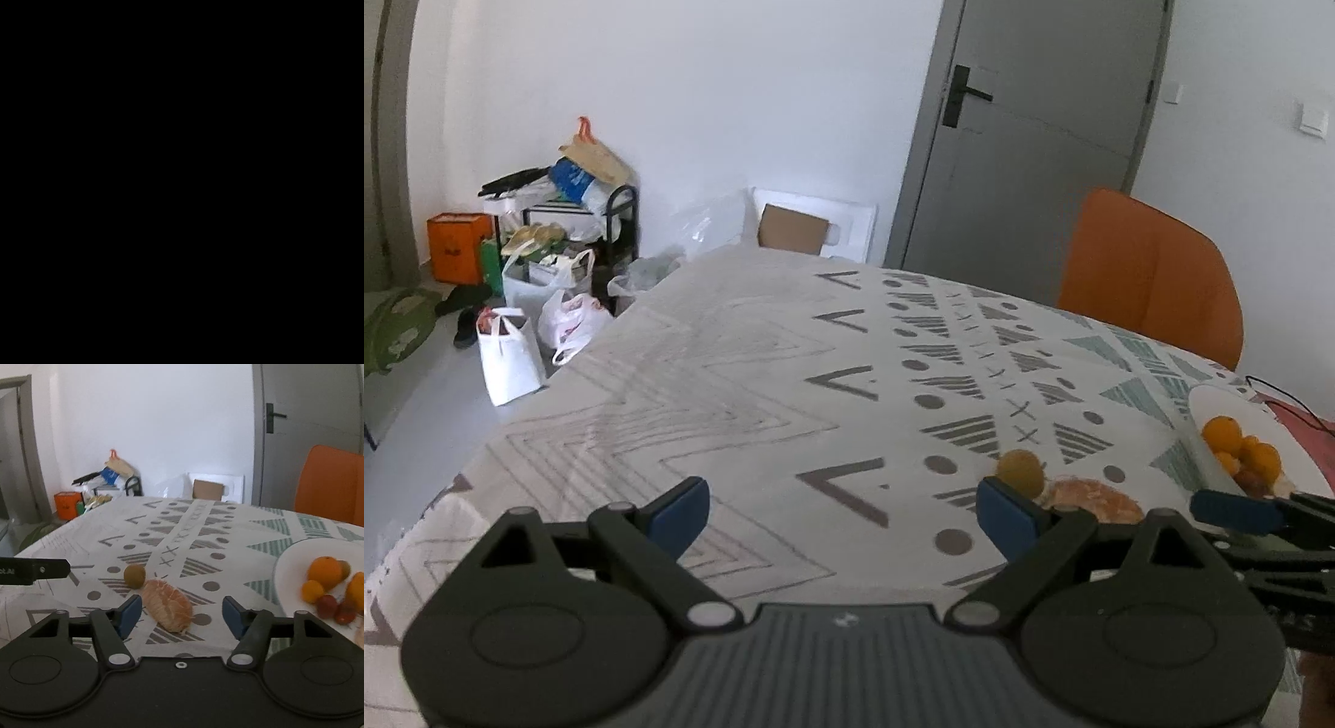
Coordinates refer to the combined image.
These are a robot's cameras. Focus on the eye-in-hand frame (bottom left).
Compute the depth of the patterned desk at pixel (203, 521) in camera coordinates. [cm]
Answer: 36.7 cm
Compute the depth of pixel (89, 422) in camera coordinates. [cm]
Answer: 171.4 cm
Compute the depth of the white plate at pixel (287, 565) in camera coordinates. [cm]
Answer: 19.9 cm
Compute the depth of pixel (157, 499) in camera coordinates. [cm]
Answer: 48.9 cm
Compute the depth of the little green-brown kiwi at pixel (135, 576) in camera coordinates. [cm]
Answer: 22.6 cm
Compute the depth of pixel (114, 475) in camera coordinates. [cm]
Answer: 169.1 cm
